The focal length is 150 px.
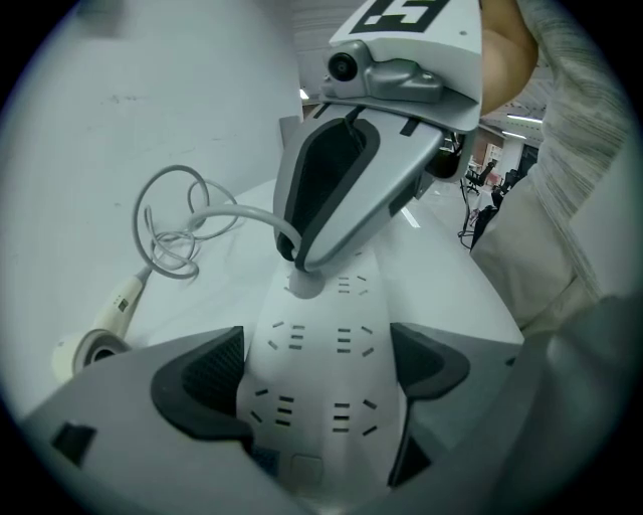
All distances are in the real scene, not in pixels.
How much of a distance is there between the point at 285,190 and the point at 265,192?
1.143 ft

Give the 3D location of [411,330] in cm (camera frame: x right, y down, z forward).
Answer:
(5.6, 4.6, 7.9)

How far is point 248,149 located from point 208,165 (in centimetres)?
26.0

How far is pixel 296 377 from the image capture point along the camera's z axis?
7.5cm

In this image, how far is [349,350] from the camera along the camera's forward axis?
86mm

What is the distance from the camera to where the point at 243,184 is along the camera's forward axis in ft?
1.684

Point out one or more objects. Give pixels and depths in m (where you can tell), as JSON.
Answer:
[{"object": "plug", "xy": [301, 285]}, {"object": "strip", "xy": [316, 342], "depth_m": 0.090}]

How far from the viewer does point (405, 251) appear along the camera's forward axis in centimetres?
17.5

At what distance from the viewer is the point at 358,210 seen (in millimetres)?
68

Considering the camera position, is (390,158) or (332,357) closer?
(390,158)

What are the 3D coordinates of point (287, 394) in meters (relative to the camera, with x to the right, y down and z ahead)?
(-0.018, 0.079, 0.067)

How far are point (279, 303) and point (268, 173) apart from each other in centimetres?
80.4

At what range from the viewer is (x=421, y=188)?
0.117 m

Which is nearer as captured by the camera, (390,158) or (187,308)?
(390,158)

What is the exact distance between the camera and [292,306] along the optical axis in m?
0.102

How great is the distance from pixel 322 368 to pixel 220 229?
28.7cm

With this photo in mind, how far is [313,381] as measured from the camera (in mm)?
74

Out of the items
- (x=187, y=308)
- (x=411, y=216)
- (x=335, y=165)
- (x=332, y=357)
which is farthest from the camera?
(x=411, y=216)
